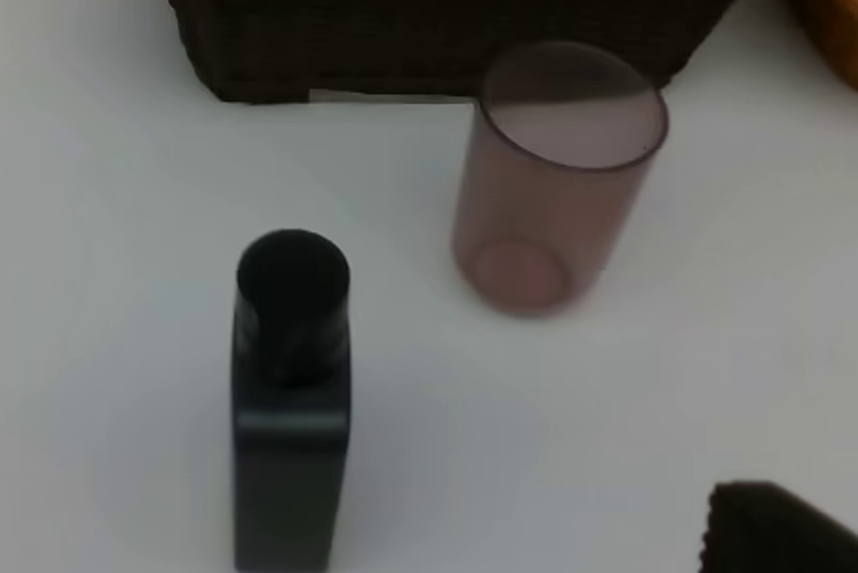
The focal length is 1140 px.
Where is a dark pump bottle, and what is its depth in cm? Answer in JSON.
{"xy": [293, 277], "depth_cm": 29.5}
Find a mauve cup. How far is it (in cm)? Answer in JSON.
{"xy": [571, 125], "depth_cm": 43.3}
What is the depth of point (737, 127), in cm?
55.9
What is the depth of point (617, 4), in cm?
50.0
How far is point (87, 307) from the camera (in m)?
0.471
